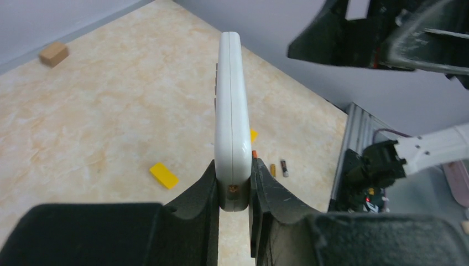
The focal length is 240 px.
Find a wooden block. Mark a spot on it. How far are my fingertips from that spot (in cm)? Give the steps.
Where the fingertips would meet: pixel (238, 164), depth ≈ 14.9 cm
Wooden block: pixel (54, 54), depth ≈ 47.9 cm
Ahead = object depth - fingertip depth = 47.9 - 14.9 = 33.0 cm
Right of the fingertips ≈ -37.3 cm
Down from the fingertips ≈ -17.9 cm
Total distance = √(ahead² + right² + down²) = √(33.0² + (-37.3)² + (-17.9)²) = 52.9 cm
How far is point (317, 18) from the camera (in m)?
0.234
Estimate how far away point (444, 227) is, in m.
0.034
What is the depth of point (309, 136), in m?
0.653
